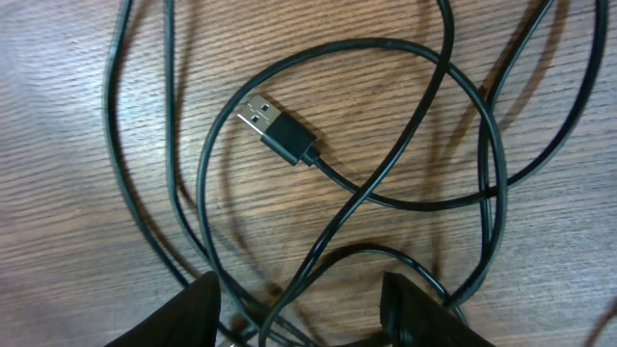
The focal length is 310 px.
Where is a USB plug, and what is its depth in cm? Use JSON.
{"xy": [287, 138], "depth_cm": 12.1}
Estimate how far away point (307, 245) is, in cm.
14.1
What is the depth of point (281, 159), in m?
0.132
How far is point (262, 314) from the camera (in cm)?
14.8
